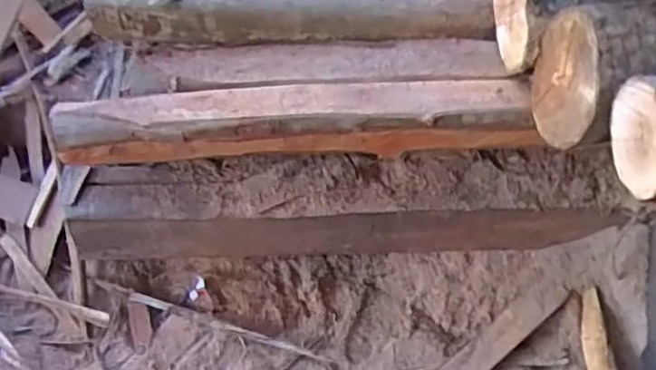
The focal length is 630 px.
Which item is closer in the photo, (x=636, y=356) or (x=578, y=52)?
(x=578, y=52)

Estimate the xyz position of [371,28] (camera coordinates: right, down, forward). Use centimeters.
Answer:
(9.3, -33.2, 134.4)

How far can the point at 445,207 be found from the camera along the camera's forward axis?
134.2 cm

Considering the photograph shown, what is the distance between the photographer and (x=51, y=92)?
1500 millimetres

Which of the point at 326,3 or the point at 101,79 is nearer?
the point at 326,3

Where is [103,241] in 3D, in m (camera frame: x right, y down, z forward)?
(-0.485, 0.122, 1.367)

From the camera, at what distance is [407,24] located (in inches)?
52.61

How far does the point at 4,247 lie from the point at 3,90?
36.5 cm

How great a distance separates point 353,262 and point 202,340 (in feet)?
1.28

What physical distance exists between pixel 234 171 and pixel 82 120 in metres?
0.33

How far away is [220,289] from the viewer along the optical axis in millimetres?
1447

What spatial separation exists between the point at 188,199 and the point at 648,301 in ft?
3.36

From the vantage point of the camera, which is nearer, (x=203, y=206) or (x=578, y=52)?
(x=578, y=52)

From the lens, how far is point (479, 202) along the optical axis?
1363 mm

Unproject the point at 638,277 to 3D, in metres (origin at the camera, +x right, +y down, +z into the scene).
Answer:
(0.686, 0.205, 1.398)

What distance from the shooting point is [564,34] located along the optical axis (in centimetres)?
105.6

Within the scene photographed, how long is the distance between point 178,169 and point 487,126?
0.66 metres

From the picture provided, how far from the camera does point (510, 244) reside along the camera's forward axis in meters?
1.46

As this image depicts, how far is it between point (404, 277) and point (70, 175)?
0.78 meters

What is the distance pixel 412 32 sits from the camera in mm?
1343

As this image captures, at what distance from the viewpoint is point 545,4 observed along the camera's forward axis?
115.1cm

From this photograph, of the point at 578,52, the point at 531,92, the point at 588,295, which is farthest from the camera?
the point at 588,295

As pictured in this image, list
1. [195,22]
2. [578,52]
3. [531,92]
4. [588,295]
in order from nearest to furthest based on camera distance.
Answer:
[578,52], [531,92], [195,22], [588,295]
